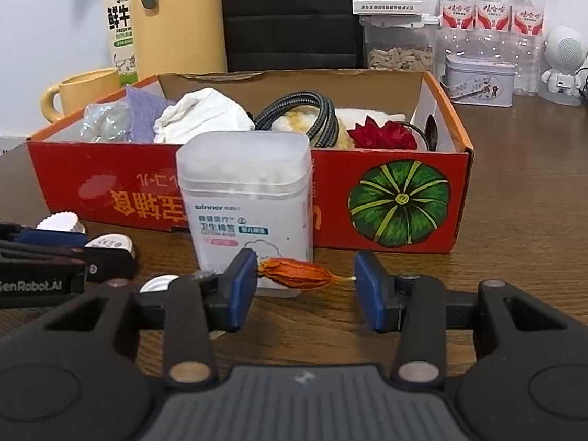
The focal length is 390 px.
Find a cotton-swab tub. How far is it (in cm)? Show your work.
Location: (246, 197)
Endpoints: (183, 203), (311, 196)
Size in the image = √((311 - 183)² + (203 - 196)²) = 128 px
Real size ≈ 6.4 cm
Depth = focal length × real size / size in the image = 390 × 6.4 / 128 = 19.5 cm
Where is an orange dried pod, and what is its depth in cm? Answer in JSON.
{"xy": [301, 273], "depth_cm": 14.8}
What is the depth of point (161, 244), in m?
0.251
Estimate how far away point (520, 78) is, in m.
0.575
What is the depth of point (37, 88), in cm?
90.9
